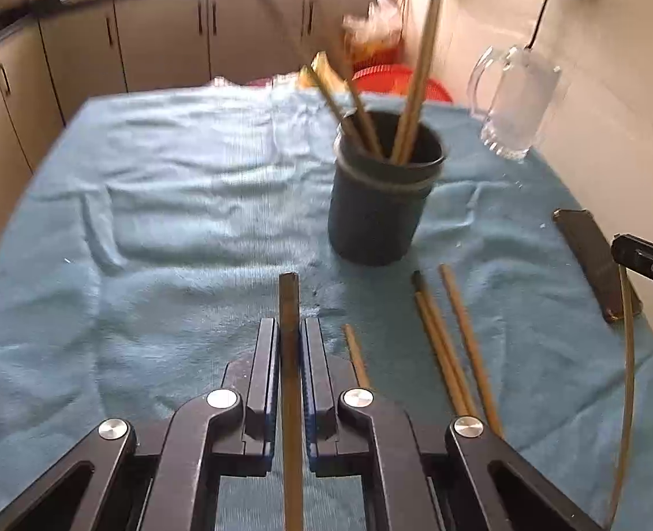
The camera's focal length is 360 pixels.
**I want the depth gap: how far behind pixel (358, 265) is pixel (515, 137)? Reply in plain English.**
It's 150 millimeters deeper.

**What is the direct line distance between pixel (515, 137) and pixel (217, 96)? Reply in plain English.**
My estimate is 438 millimeters.

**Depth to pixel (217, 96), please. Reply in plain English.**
That's 447 millimeters.

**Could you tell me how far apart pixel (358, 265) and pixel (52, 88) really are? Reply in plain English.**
Estimated: 1611 millimeters.

